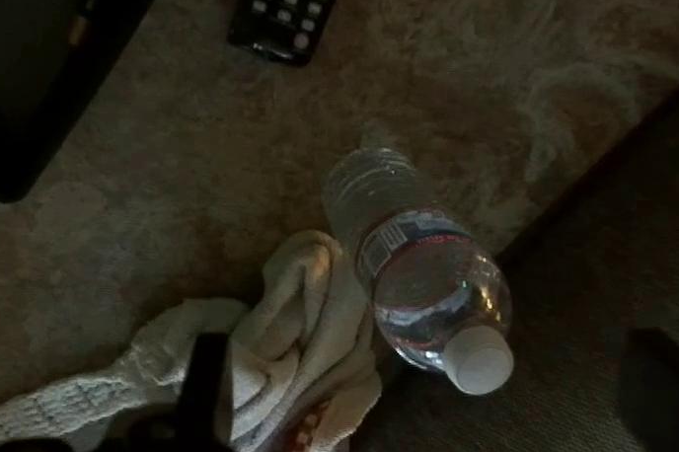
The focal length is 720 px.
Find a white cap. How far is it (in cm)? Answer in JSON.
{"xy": [475, 355], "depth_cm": 29.9}
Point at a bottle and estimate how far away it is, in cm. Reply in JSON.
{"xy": [431, 278], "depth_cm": 33.0}
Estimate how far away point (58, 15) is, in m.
0.381
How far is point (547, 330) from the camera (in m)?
0.454
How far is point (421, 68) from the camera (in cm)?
43.7
